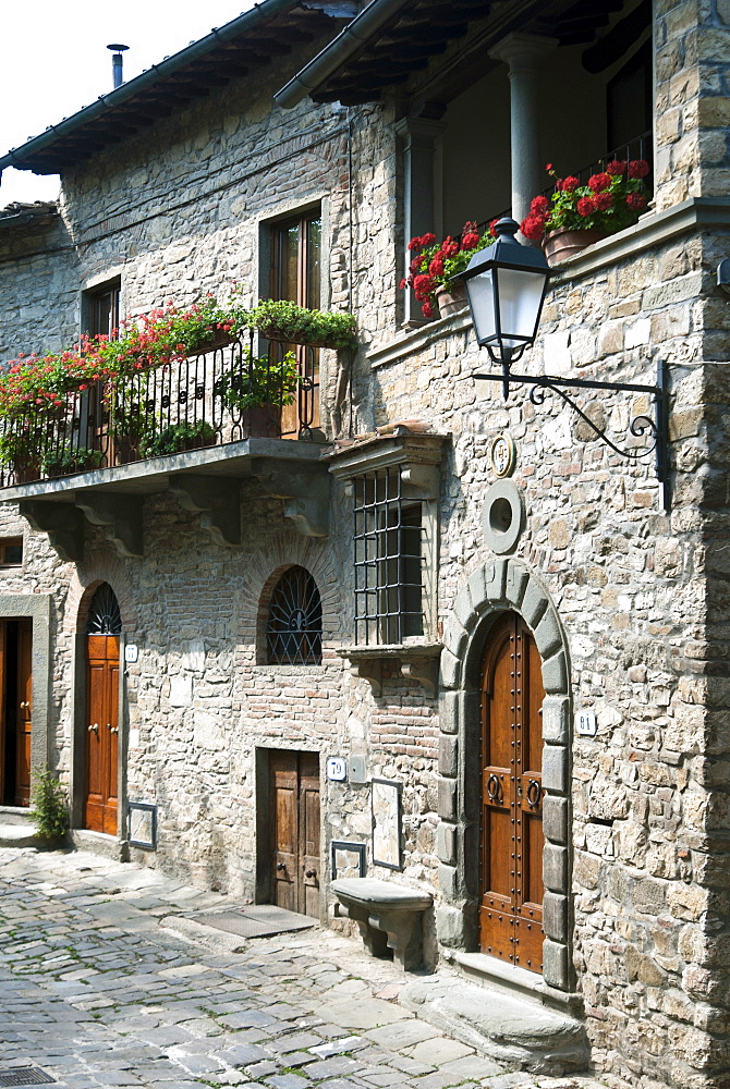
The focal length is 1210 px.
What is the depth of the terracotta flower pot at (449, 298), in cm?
774.6
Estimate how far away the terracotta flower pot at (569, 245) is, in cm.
652.0
